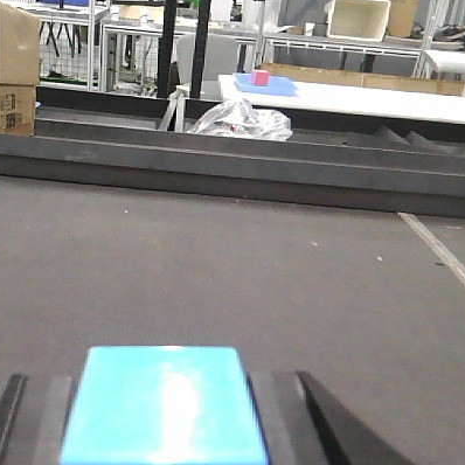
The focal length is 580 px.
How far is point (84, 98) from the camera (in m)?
1.771
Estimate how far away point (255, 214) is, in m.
0.965
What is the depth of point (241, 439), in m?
0.089
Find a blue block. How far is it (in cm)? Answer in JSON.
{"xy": [164, 408], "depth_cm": 9.7}
